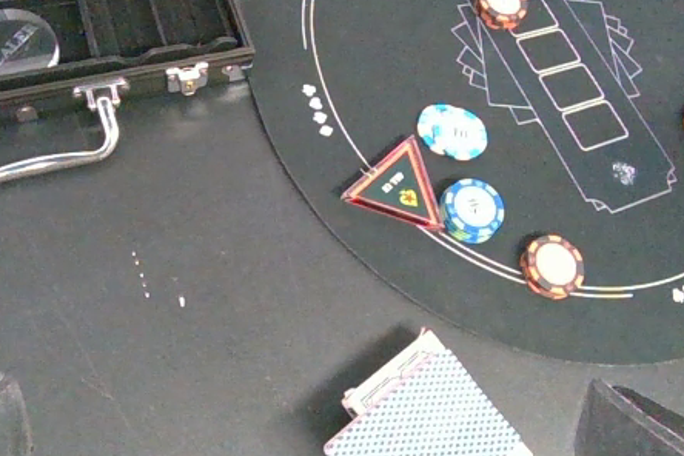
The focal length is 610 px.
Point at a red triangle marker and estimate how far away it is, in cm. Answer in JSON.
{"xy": [395, 190], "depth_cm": 40.1}
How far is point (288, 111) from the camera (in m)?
0.42
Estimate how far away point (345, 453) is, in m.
0.31
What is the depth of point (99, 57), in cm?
37.1
